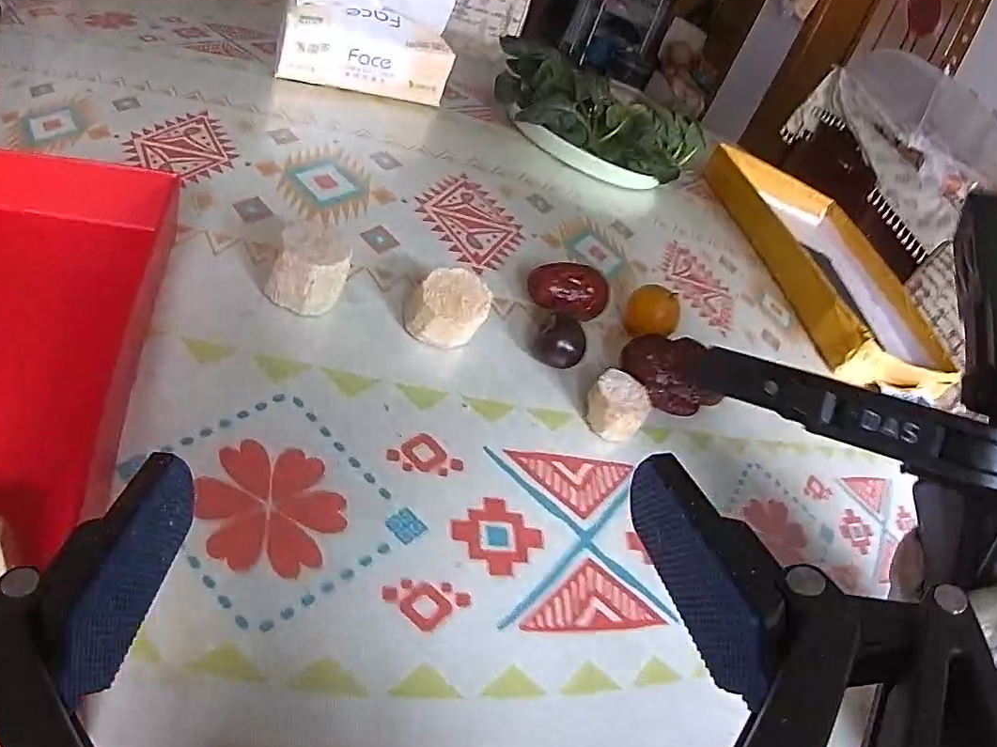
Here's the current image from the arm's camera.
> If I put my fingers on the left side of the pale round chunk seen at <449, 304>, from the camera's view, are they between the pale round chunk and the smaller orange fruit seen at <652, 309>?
no
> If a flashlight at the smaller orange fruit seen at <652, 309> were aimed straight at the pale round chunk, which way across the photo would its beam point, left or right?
left
